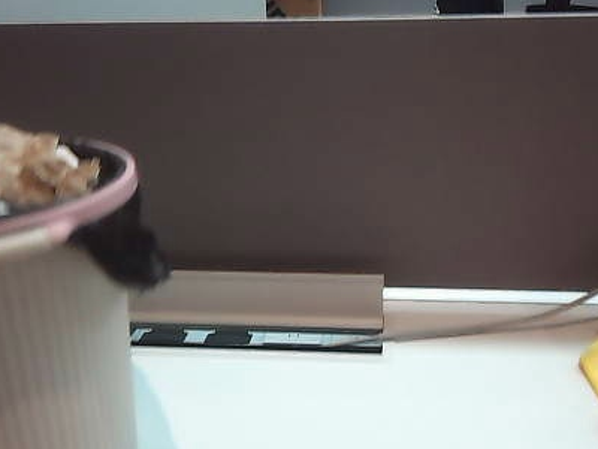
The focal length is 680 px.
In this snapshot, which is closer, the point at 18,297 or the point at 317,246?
the point at 18,297

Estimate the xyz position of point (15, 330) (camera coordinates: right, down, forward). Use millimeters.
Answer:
(-181, 68, 440)

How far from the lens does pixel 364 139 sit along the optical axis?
793mm

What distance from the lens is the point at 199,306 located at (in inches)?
33.97

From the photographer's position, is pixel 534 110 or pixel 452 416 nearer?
pixel 452 416

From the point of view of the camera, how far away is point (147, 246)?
499mm

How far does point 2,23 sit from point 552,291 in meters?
0.722

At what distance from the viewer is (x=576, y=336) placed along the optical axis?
78.0 cm

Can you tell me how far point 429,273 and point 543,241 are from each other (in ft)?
0.465

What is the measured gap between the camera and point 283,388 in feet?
2.285

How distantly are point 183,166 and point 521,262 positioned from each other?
1.410ft

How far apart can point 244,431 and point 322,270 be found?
0.915 ft

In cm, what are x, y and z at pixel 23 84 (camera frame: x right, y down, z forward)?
(-31.9, -16.1, 81.8)

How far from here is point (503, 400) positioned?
66.1cm

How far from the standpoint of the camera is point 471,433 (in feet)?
2.016

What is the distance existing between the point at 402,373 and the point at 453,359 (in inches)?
2.55

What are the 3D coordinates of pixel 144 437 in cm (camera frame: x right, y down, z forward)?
(-14.4, 19.9, 62.9)

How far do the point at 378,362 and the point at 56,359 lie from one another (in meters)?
0.375

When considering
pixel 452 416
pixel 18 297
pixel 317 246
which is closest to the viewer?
pixel 18 297

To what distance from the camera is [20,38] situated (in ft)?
2.621

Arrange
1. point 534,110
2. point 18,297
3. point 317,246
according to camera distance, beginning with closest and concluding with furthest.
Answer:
point 18,297, point 534,110, point 317,246

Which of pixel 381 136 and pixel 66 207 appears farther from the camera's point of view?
pixel 381 136

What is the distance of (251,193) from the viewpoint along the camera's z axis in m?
0.830
